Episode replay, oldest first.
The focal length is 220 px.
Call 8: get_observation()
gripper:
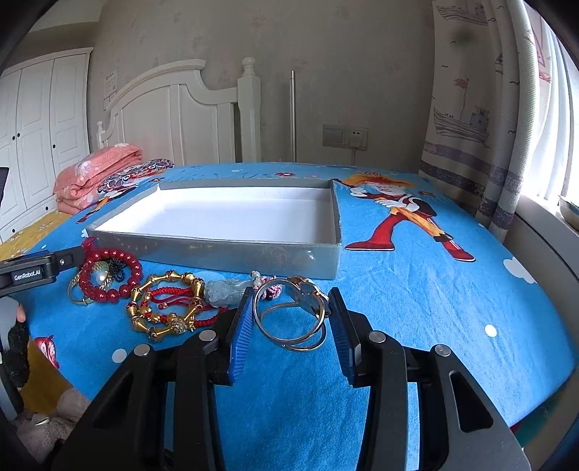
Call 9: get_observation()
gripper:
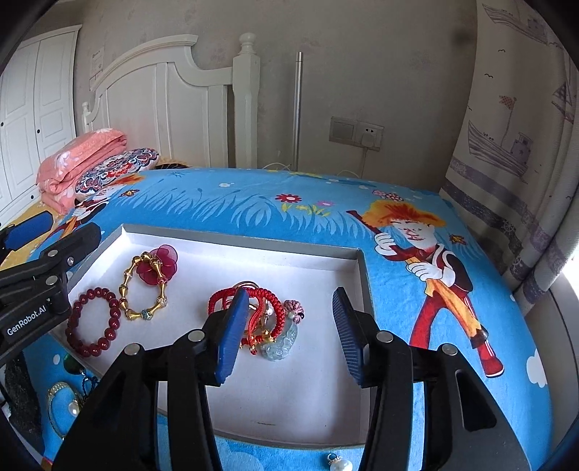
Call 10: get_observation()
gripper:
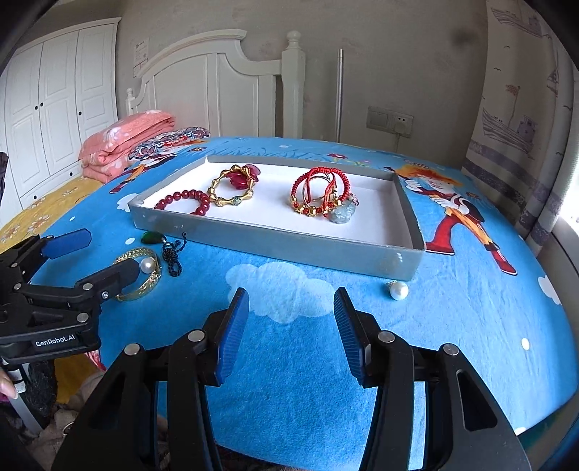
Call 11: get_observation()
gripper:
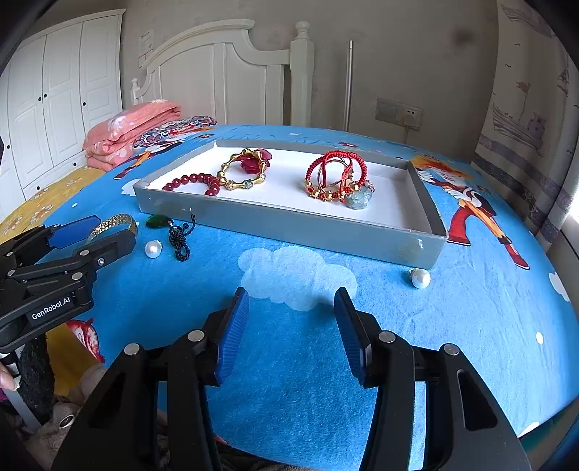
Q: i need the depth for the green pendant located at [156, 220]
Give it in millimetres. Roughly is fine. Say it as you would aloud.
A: one hundred eighty-seven millimetres
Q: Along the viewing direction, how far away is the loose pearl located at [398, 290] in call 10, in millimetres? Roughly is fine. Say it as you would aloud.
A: one hundred forty-three millimetres
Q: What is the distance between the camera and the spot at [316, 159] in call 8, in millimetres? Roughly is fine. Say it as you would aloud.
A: eight hundred fifty-two millimetres
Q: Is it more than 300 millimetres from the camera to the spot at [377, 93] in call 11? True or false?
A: true
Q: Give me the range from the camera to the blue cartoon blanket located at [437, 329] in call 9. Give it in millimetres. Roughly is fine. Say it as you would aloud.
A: one hundred sixty-seven millimetres
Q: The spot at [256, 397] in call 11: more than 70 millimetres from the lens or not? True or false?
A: true
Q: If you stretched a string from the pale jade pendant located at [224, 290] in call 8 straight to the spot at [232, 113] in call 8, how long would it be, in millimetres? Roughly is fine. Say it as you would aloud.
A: nine hundred thirteen millimetres
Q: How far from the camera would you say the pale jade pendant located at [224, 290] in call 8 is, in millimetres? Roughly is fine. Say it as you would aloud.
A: one hundred forty millimetres
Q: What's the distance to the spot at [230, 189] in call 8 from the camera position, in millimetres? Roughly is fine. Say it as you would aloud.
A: three hundred seventeen millimetres
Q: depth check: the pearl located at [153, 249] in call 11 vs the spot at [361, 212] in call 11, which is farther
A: the spot at [361, 212] in call 11
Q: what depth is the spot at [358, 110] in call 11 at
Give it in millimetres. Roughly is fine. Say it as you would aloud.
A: seven hundred twenty-two millimetres
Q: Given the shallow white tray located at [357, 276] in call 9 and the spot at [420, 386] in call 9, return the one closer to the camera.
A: the spot at [420, 386] in call 9
